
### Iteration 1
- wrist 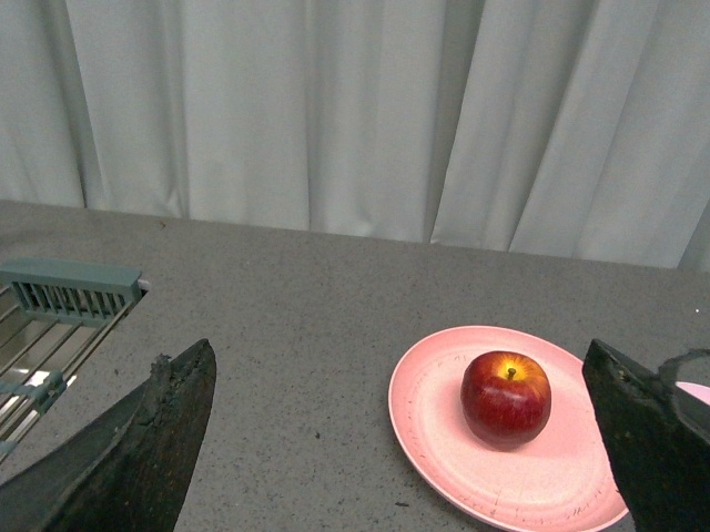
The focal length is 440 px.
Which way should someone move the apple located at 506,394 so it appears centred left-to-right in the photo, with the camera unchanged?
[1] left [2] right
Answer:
[1] left
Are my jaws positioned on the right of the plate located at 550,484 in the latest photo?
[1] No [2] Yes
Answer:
[1] No

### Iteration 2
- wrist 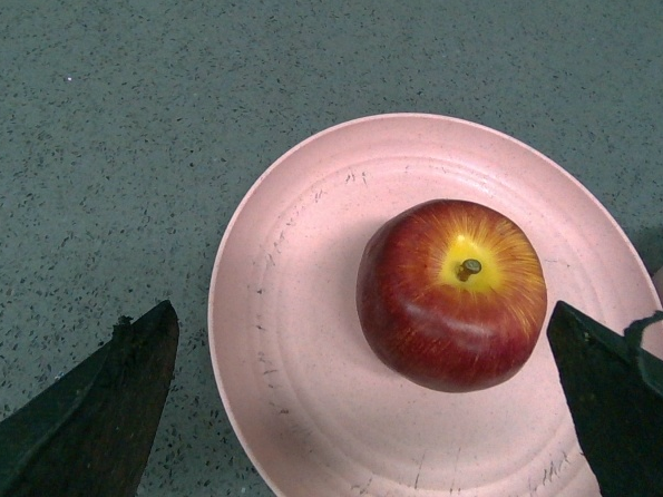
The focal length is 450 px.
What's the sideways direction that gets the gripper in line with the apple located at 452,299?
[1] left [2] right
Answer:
[2] right
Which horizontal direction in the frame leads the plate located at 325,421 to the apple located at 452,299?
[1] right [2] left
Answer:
[1] right
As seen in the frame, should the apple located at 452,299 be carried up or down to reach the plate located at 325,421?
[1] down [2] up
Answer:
[1] down
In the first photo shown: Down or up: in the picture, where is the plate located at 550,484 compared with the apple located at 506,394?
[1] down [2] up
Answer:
[1] down
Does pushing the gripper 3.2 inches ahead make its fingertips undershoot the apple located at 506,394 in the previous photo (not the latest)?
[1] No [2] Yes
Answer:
[2] Yes
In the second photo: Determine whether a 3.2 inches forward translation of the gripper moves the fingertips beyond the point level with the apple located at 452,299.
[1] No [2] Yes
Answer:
[2] Yes
